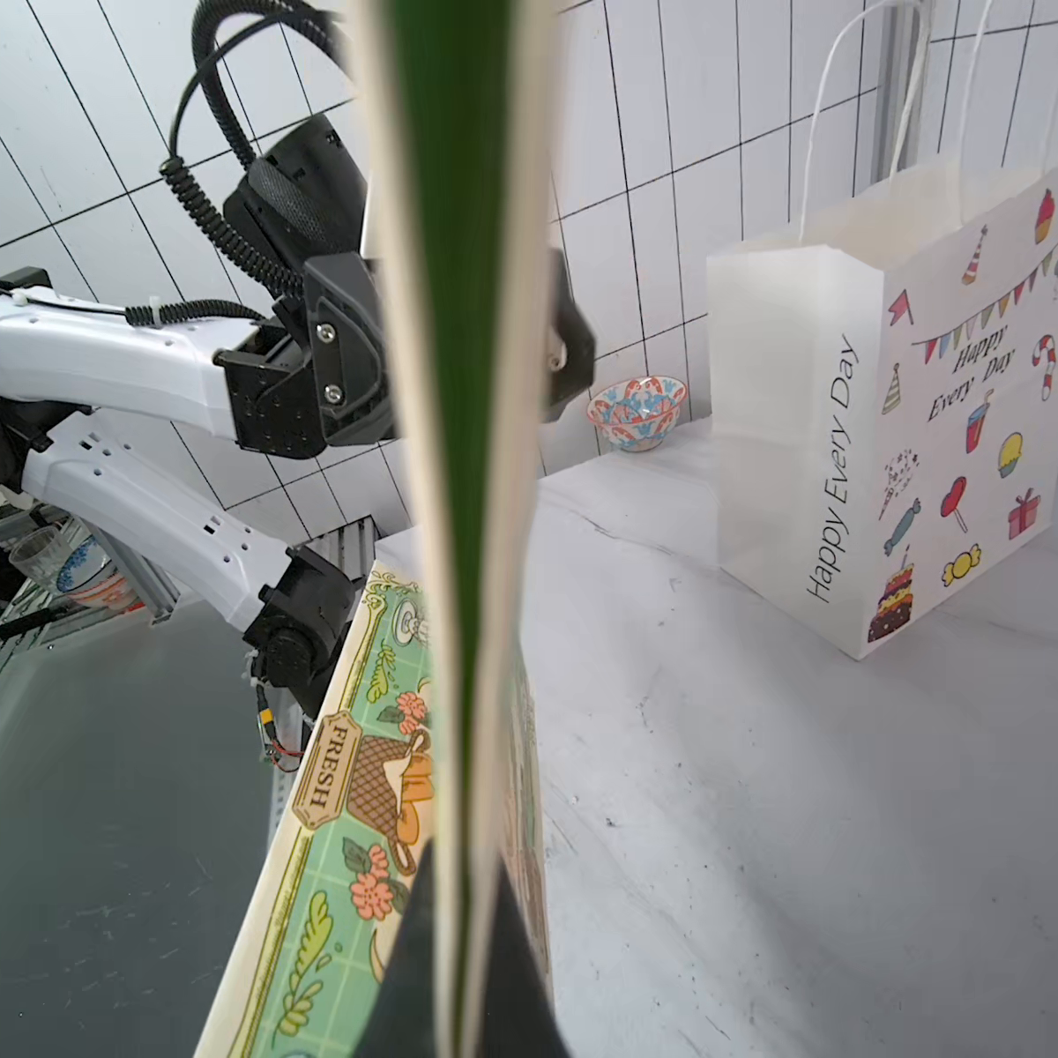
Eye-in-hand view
Edge to edge, the small patterned bowl near <636, 409> spans 3.8in.
The photo places the white bag near <895, 317> at a depth of 12.5in.
